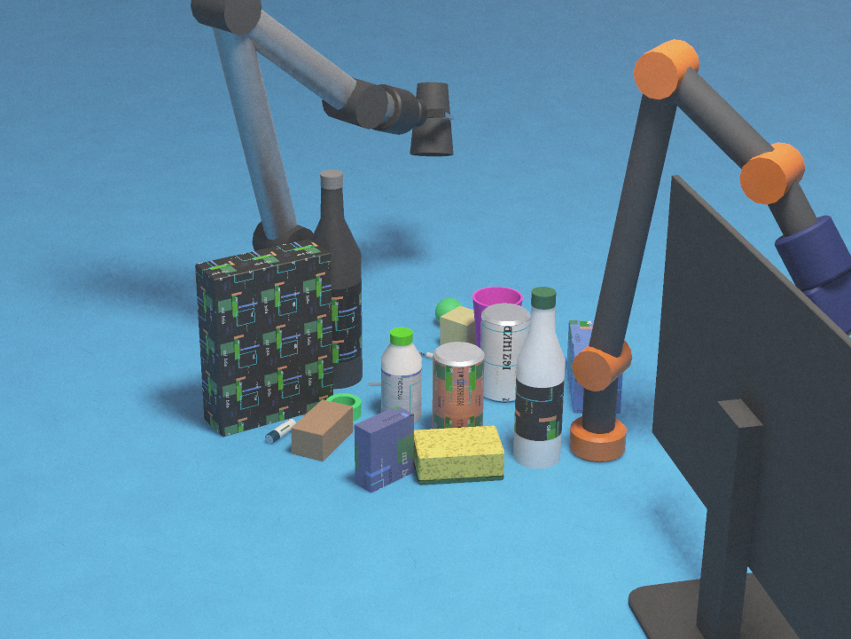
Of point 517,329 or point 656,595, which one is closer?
point 656,595

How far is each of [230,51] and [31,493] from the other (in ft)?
2.006

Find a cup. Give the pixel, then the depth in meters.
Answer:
(433,129), 2.371 meters

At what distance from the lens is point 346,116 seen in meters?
2.177

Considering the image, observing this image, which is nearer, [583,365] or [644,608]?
[644,608]

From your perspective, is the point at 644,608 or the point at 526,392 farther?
the point at 526,392

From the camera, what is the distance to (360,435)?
1.945m

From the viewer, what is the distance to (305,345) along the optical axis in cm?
210.3

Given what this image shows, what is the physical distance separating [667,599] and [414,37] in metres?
2.330

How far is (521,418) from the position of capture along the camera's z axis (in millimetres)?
2001

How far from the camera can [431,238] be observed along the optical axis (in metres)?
2.706

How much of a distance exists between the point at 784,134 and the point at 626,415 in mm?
1259

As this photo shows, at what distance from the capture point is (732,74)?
3.589 metres

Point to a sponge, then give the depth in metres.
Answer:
(458,455), 1.971 metres

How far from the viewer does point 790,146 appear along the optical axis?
71.10 inches

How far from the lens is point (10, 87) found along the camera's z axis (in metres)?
3.461

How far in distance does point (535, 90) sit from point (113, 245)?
45.87 inches

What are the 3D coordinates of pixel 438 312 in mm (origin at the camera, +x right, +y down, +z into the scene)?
(19, -10, 2376)

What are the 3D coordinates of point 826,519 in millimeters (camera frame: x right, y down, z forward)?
(359, 179, 1434)
